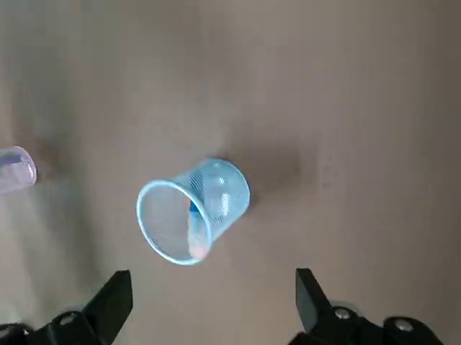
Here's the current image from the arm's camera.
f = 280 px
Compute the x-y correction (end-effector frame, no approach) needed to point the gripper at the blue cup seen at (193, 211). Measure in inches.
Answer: The lateral and vertical move bringing the gripper in line with the blue cup seen at (193, 211) is 1 inch to the left and 0 inches up.
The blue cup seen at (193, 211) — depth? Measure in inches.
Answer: In camera coordinates, the blue cup seen at (193, 211) has a depth of 10 inches.
